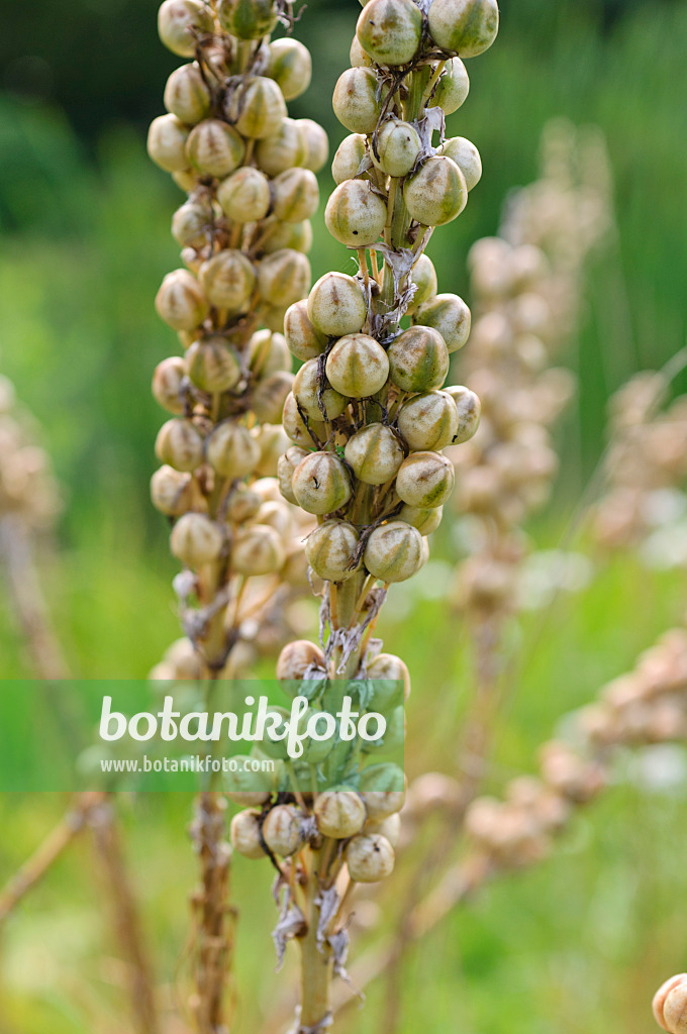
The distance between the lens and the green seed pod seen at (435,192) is 10.7 inches.
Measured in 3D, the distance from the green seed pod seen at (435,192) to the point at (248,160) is 3.3 inches.
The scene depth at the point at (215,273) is 13.0 inches.
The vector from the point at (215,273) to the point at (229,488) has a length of 2.2 inches.
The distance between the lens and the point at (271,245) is 13.8 inches.
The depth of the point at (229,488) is 13.9 inches.
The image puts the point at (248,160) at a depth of 13.4 inches.
